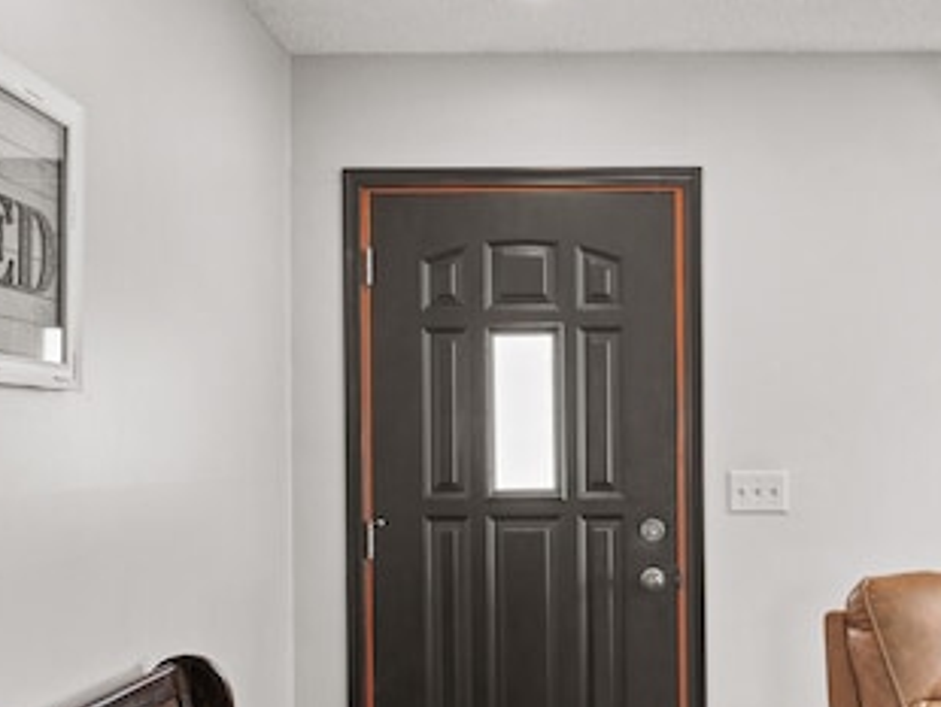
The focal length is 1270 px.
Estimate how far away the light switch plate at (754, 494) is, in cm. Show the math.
Edges: (726, 492), (790, 492)
Actual span ≈ 18.5 cm
Span in the image = 790 - 726 = 64 px
Depth = focal length * actual span / span in the image = 1270 * 18.5 / 64 = 367.1 cm
